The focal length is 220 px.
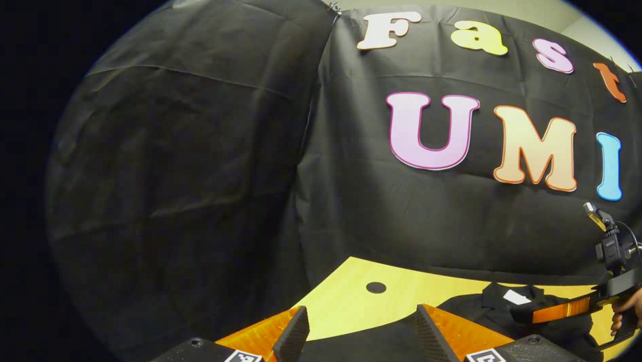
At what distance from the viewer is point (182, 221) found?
444mm

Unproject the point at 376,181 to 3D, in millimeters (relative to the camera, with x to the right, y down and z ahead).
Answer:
(186, 1, 711)

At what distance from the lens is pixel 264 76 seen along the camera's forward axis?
60.0 centimetres

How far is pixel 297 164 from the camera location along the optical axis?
2.738ft

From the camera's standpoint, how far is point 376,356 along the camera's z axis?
0.236 m

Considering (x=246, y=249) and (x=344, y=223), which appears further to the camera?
(x=344, y=223)

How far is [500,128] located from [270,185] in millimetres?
774

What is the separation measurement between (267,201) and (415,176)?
495 mm

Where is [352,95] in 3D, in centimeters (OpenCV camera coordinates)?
(10.6, -37.0, 75.7)

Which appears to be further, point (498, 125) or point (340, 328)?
point (498, 125)

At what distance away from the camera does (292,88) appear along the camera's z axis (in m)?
0.727

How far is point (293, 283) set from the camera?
842mm

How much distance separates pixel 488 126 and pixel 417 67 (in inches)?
13.58

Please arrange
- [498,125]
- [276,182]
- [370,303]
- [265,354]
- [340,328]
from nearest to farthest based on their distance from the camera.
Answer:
1. [265,354]
2. [340,328]
3. [370,303]
4. [498,125]
5. [276,182]

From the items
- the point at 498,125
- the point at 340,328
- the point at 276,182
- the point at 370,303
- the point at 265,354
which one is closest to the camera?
the point at 265,354

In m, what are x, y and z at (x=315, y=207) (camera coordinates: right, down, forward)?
(-0.023, 0.118, 0.847)

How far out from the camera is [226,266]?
21.96 inches

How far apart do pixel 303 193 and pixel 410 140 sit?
18.21 inches

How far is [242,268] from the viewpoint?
2.008 feet

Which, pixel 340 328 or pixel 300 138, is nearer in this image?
pixel 340 328

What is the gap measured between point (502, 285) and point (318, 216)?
710 millimetres

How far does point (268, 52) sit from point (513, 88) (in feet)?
2.667

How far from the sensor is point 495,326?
0.218 metres
